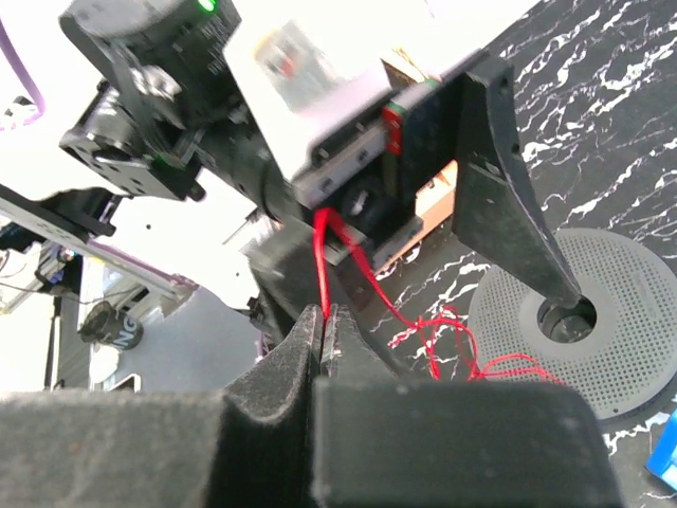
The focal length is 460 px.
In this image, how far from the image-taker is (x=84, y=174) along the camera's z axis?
13.30 inches

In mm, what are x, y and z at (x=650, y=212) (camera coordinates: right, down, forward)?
(353, -47, 506)

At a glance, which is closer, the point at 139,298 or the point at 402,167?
the point at 402,167

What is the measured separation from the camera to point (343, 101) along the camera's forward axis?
0.161 metres

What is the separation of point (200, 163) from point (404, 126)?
13.5cm

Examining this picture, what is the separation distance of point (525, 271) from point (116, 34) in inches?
8.09

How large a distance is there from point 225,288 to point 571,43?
626 millimetres

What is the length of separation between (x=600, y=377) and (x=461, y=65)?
0.335 metres

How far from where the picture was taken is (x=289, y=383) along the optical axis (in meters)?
0.080

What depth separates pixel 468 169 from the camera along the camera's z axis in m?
0.220

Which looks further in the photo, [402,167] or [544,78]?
[544,78]

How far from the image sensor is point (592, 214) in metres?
0.543

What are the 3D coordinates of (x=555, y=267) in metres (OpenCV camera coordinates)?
(0.104, 0.006, 0.215)

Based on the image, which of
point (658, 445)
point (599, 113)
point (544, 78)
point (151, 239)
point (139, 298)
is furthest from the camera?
point (139, 298)

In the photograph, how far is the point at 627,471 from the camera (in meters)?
0.409

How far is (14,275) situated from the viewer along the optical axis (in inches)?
51.53

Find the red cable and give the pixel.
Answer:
(323, 264)

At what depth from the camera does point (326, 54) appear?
0.126 m
